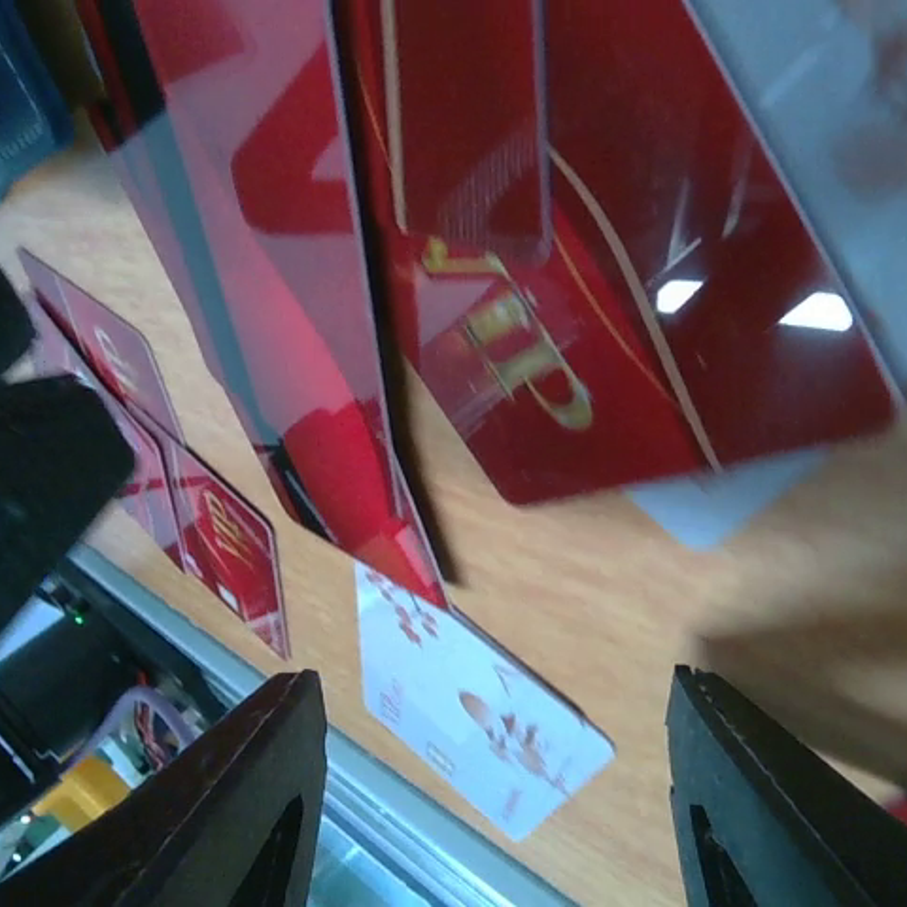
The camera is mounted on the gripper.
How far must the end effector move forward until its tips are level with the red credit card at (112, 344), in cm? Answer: 9.3 cm
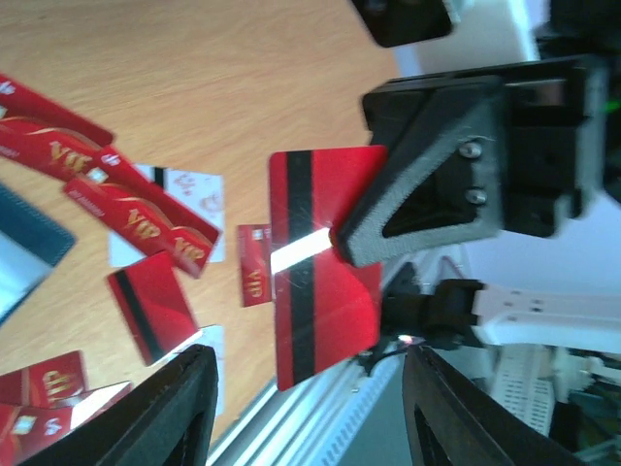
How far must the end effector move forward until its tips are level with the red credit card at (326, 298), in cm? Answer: 4.3 cm
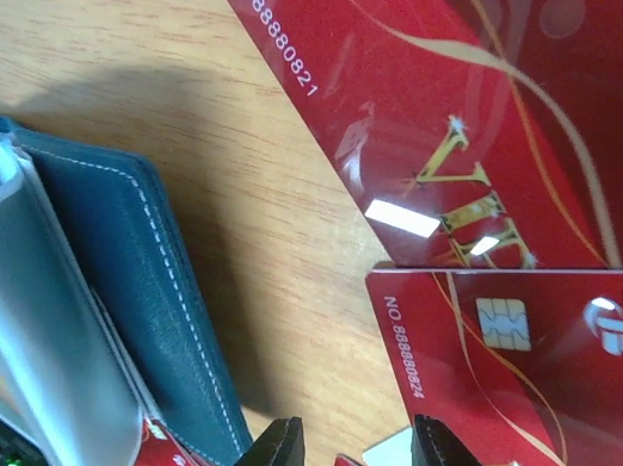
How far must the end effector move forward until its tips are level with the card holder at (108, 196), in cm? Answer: 2.2 cm
